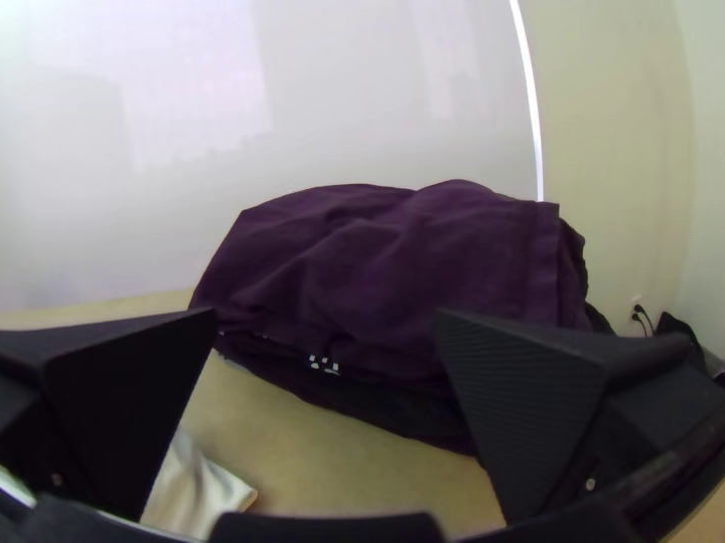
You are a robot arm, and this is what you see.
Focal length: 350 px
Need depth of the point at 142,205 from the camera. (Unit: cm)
57.7

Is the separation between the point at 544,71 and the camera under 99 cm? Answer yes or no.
Yes.

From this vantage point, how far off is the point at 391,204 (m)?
0.301

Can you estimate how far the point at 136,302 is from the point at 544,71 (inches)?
38.1

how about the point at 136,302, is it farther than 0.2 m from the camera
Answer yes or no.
Yes.

